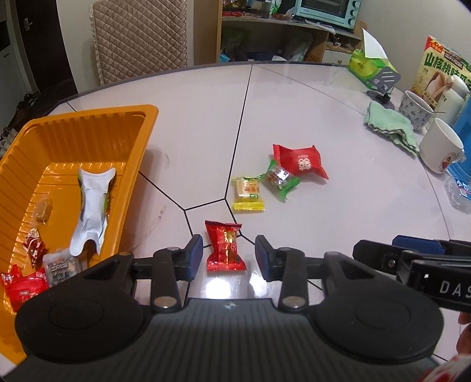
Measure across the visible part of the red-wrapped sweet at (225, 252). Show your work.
Actual span ~ 4.2 cm
Endpoints: (225, 223), (226, 271)
Apparent span = sqrt((226 - 225)**2 + (271 - 223)**2) = 48 px
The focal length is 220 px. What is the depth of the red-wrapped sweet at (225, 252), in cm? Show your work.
Distance = focal length * actual span / apparent span = 220 * 4.2 / 48 = 19.2 cm
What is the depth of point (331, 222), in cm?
22.4
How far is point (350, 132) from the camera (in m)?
0.332
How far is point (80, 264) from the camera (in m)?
0.156
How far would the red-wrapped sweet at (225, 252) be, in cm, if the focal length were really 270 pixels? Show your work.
Distance = focal length * actual span / apparent span = 270 * 4.2 / 48 = 23.6 cm
